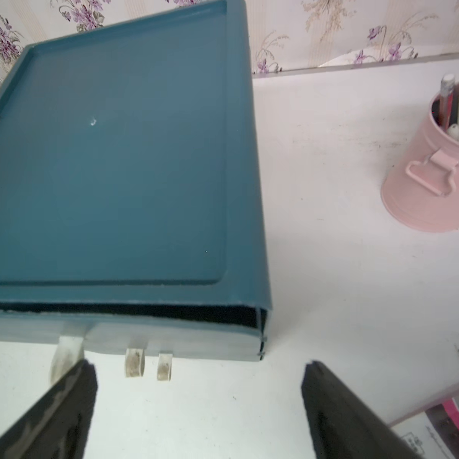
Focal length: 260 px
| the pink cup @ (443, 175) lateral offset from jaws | Right: 228 mm |
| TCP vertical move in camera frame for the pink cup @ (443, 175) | Up |
